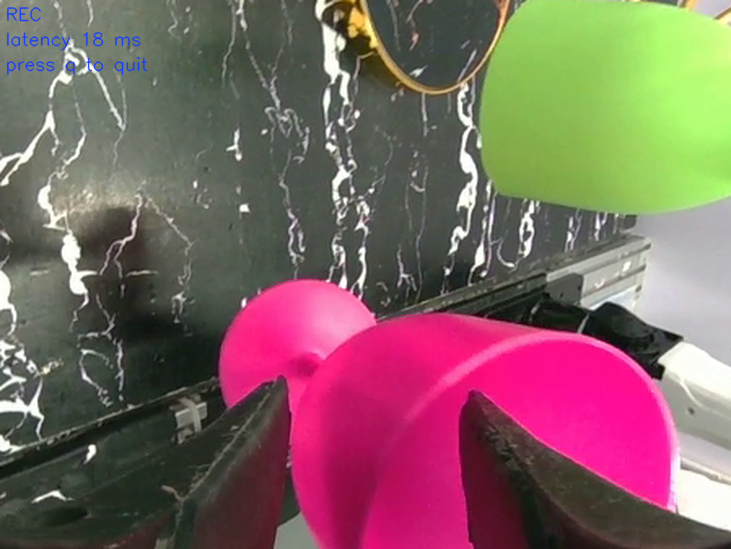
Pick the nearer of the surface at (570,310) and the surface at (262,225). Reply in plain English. The surface at (262,225) is closer to the camera.
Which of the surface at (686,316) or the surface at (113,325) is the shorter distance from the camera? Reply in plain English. The surface at (113,325) is closer to the camera.
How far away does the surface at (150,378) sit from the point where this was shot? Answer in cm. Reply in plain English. Roughly 34.0 cm from the viewpoint.
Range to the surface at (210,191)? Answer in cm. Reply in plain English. I'd say 34.0 cm.
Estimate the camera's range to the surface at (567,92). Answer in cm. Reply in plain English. 23.0 cm.
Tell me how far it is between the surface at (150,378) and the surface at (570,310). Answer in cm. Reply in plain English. Around 41.1 cm.
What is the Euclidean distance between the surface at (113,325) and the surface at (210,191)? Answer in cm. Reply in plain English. ~8.4 cm
